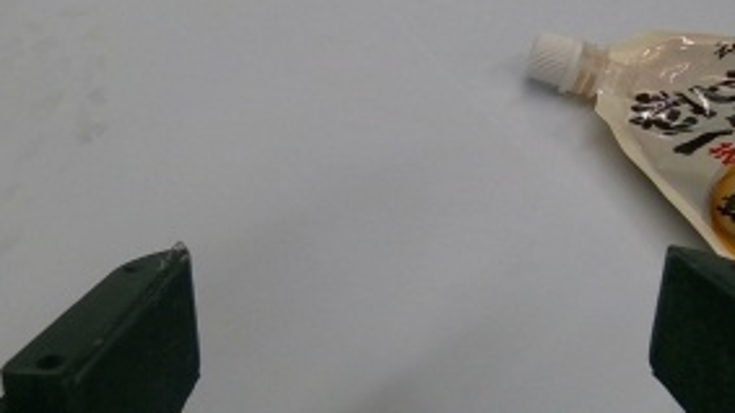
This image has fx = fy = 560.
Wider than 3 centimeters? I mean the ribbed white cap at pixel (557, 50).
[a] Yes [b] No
b

